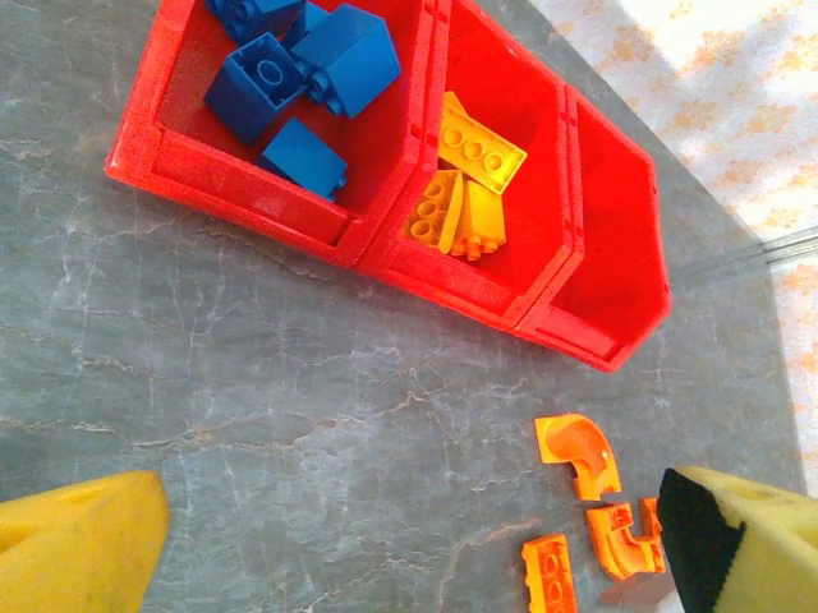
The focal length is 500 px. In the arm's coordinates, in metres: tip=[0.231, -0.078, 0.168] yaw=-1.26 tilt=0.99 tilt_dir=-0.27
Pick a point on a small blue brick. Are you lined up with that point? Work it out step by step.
Small blue brick: at (297, 153)
Going straight down, the gripper lands at: (173, 483)
Error right in the picture: about 0.031 m
Error up in the picture: about 0.159 m
Picture right, in the arm's axes = (cos(yaw), sin(yaw)) = (cos(-1.26), sin(-1.26)) = (0.306, -0.952)
Picture up, in the arm's axes = (-sin(yaw), cos(yaw)) = (0.952, 0.306)
Move = error right * picture right + error up * picture up = 0.031 * (0.306, -0.952) + 0.159 * (0.952, 0.306) = (0.161, 0.019) m
Target = tip + move = (0.231, -0.078) + (0.161, 0.019) = (0.392, -0.059) m
Length of the move = sqrt(0.161^2 + 0.019^2) = 0.162 m
Lined up (within 0.02 m)? 0.162 >= 0.02, so no
